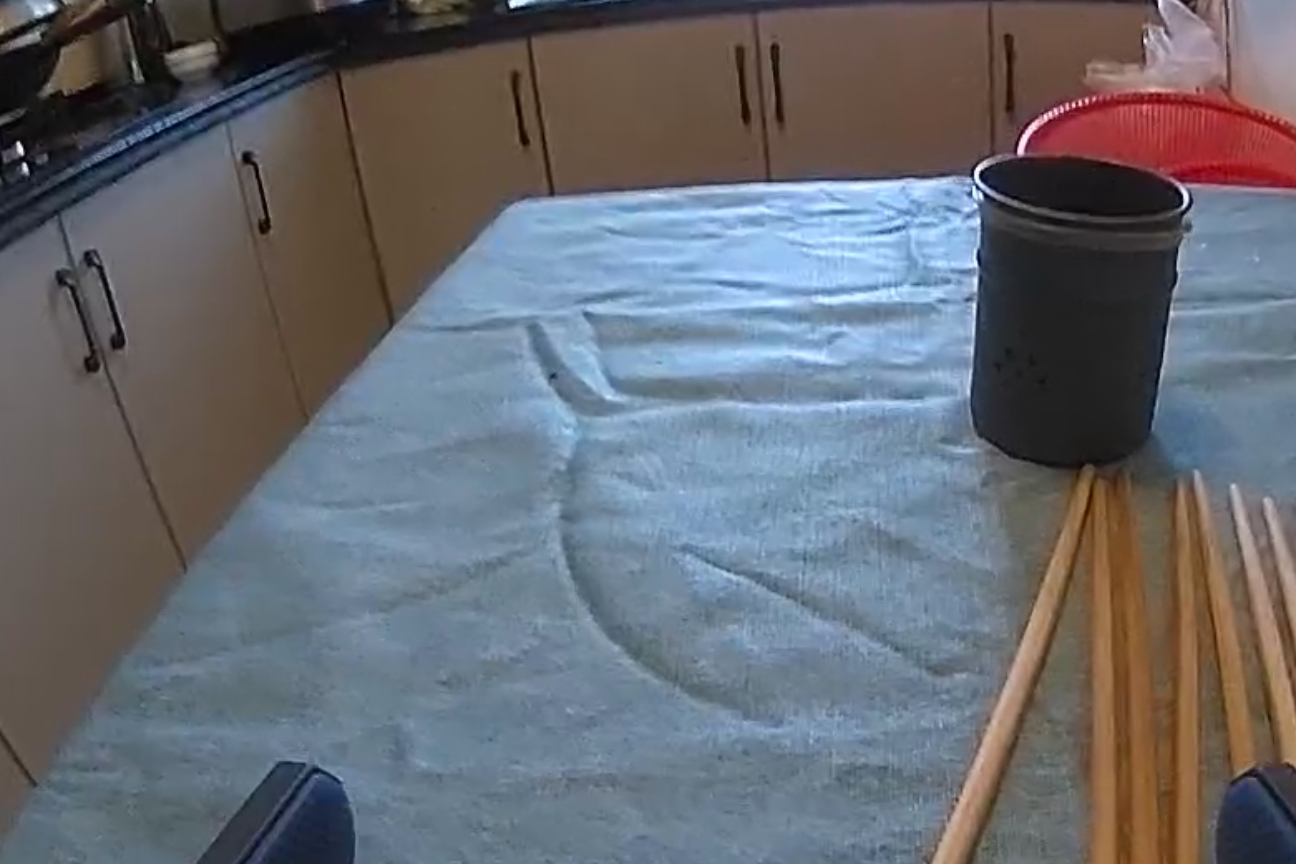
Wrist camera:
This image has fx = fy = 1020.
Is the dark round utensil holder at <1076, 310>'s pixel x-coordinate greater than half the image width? yes
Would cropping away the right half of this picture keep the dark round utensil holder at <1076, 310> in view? no
